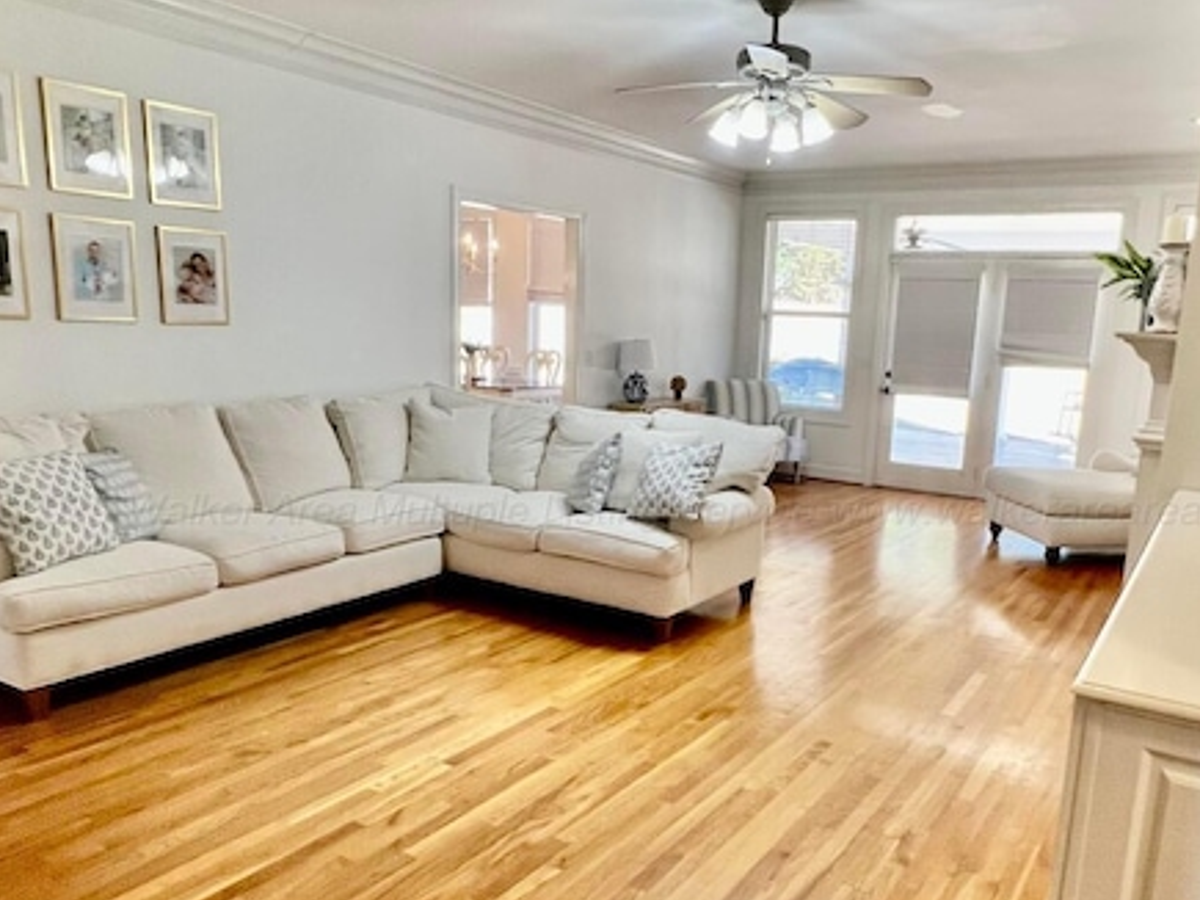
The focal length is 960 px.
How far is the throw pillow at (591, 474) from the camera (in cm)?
471.1
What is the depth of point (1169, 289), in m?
3.574
